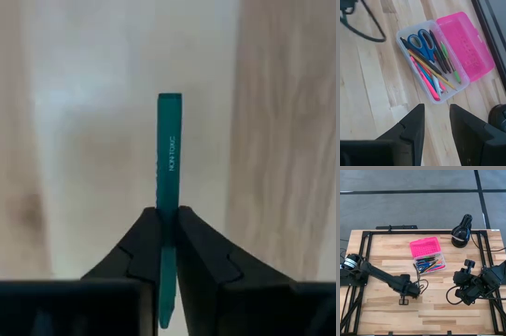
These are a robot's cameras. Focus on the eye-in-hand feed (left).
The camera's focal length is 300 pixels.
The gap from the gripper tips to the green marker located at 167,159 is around 29 millimetres.
